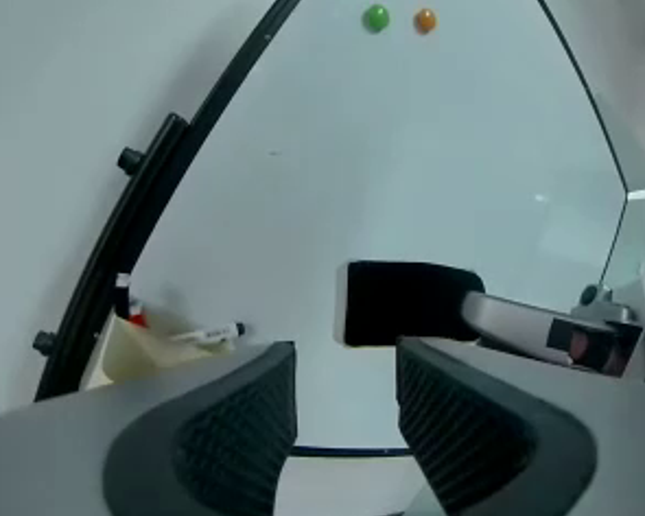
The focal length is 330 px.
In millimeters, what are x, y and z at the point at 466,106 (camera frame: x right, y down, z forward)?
(208, -212, 412)

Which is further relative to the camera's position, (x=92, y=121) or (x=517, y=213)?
(x=517, y=213)

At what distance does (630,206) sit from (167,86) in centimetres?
139.1

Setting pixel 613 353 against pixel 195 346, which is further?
pixel 195 346

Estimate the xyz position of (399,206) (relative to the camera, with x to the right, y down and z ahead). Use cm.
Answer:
(9.7, -6.3, 40.6)

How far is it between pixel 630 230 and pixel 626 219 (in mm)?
518

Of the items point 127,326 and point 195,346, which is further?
point 195,346

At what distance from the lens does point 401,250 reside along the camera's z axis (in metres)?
0.428

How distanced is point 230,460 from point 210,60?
304mm

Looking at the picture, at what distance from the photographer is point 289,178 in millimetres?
331

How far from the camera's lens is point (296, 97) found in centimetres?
30.6

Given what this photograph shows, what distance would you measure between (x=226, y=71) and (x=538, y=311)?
0.320 metres

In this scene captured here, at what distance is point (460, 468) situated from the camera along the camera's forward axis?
0.086 m

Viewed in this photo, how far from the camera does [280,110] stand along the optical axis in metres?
0.304

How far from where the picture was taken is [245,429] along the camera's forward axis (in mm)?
93

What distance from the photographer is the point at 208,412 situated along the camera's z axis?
0.078m

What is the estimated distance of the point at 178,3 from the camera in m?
0.231

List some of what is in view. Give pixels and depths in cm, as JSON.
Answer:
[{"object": "glossy white whiteboard", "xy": [468, 134], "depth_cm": 42.9}]
